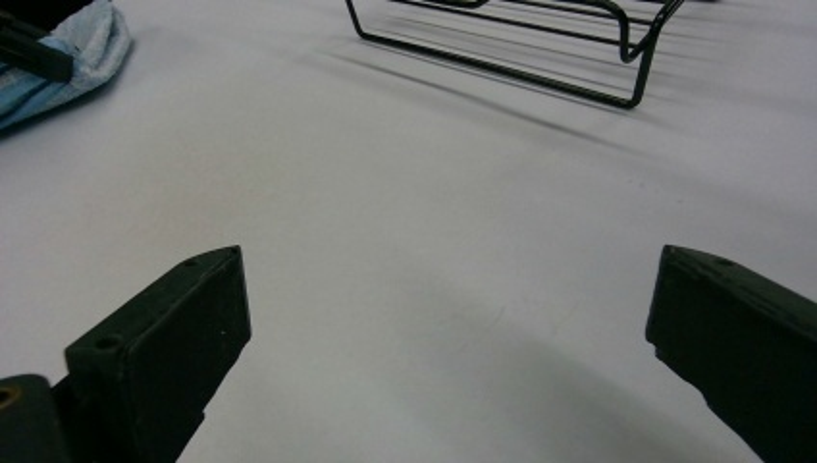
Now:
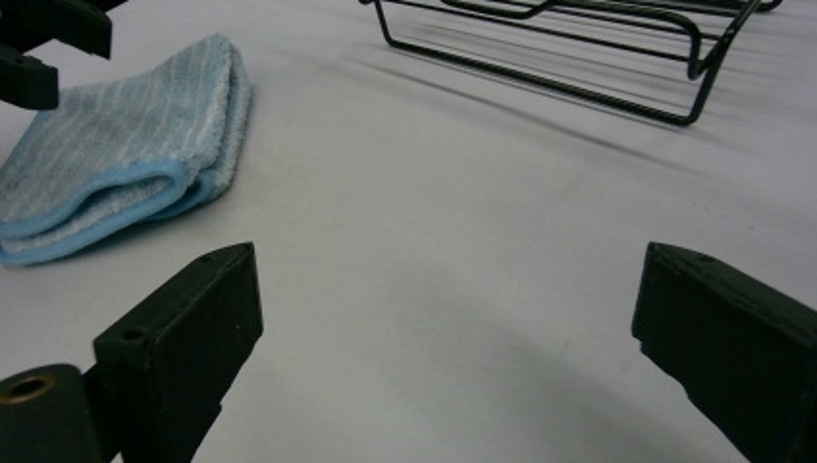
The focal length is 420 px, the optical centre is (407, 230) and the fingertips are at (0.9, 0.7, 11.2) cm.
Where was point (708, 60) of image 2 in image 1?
[642, 44]
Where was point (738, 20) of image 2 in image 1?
[668, 6]
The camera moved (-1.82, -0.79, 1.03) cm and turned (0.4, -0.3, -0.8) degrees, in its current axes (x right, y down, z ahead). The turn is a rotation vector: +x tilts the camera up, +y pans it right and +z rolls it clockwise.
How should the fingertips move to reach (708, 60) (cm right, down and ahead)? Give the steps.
Same point in image 1: (642, 44)
Lens distortion: small
Corrected for the turn = (642, 44) rotated by (-0.4, 0.3, 0.8) degrees = (647, 50)
Disparity in x = 647 - 708 = -61 px
Pixels from centre = 647 - 407 = 240 px
Depth = (focal length × move right - pixels from centre × move ahead) / disparity = (420 × (-1.82) - 240 × 1.03) / (-61) = (-764.4 - 247.2) / (-61) = -1011.6 / (-61) = 16.6 cm
Right of the camera = (x - centre x) × depth / focal length = (708 - 407) × 16.6 / 420 = 11.9 cm
Down from the camera = (y - centre y) × depth / focal length = (60 - 230) × 16.6 / 420 = -6.7 cm
From the fingertips = (right, down, depth) - fingertips = (11.9, -6.7, 16.6) - (0.9, 0.7, 11.2) = (11.0, -7.4, 5.4) cm
If I closed now, would that point be between the fingertips? no
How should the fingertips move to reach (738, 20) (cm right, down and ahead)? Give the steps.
Same point in image 1: (668, 6)
Lens distortion: small
Corrected for the turn = (668, 6) rotated by (-0.4, 0.3, 0.8) degrees = (673, 13)
Disparity in x = 673 - 738 = -65 px
Pixels from centre = 673 - 407 = 266 px
Depth = (focal length × move right - pixels from centre × move ahead) / disparity = (420 × (-1.82) - 266 × 1.03) / (-65) = (-764.4 - 273.98) / (-65) = -1038.38 / (-65) = 16.0 cm
Right of the camera = (x - centre x) × depth / focal length = (738 - 407) × 16.0 / 420 = 12.6 cm
Down from the camera = (y - centre y) × depth / focal length = (20 - 230) × 16.0 / 420 = -8.0 cm
From the fingertips = (right, down, depth) - fingertips = (12.6, -8.0, 16.0) - (0.9, 0.7, 11.2) = (11.7, -8.7, 4.8) cm
If I closed now, would that point be between the fingertips? no
